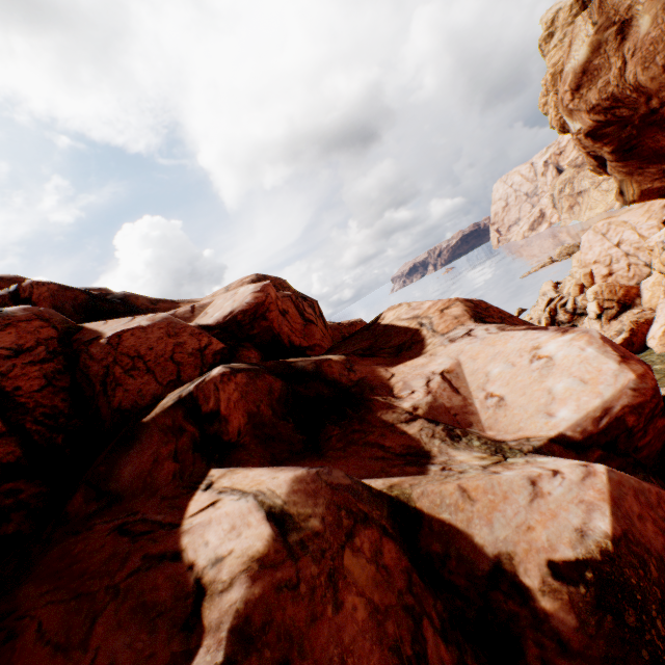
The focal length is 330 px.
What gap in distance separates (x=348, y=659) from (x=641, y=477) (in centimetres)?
888

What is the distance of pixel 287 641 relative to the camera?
4.35 metres

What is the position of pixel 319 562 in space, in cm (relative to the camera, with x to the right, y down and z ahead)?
(-20, 363, 524)

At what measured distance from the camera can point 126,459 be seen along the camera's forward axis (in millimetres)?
9023

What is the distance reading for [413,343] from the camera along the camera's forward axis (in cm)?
1655

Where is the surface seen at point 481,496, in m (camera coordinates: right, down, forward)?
(3.02, 3.32, 6.74)

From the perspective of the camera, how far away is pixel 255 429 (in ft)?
34.8

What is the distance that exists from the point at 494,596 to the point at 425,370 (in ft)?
27.9

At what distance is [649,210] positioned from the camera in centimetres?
3100

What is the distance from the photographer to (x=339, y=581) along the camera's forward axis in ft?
16.9

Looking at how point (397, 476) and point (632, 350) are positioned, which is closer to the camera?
point (397, 476)

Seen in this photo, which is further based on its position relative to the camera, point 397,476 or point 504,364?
point 504,364

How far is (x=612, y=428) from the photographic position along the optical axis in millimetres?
9070

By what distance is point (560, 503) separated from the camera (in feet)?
20.6

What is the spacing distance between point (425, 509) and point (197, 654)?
452 centimetres

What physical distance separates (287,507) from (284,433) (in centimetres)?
469

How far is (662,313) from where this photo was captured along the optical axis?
92.6 ft

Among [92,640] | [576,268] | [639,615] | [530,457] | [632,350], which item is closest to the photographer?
[92,640]

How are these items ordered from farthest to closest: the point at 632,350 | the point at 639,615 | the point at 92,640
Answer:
the point at 632,350
the point at 639,615
the point at 92,640

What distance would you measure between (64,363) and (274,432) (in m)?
9.65

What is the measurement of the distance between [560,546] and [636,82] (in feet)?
89.3

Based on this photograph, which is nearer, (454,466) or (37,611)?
(37,611)

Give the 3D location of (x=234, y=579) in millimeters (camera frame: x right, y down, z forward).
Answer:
(-1425, 3580, 4824)
